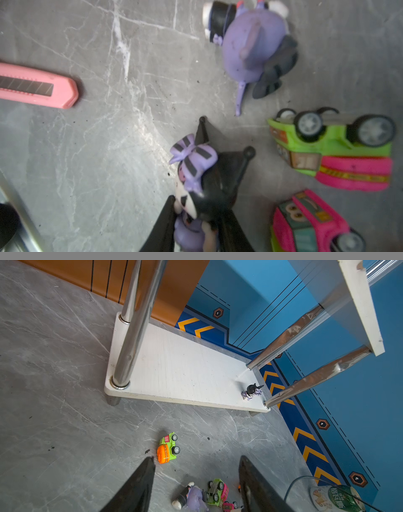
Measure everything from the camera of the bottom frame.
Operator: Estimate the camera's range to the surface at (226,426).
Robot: I'd say 16.8 inches.
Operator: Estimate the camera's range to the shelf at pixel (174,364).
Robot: I'd say 13.3 inches.
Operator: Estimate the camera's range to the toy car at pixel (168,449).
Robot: I'd say 10.5 inches.
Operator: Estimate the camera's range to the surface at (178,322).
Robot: I'd say 22.3 inches.
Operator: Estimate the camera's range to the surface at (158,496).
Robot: I'd say 9.6 inches.
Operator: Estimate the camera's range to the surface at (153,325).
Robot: I'd say 14.3 inches.
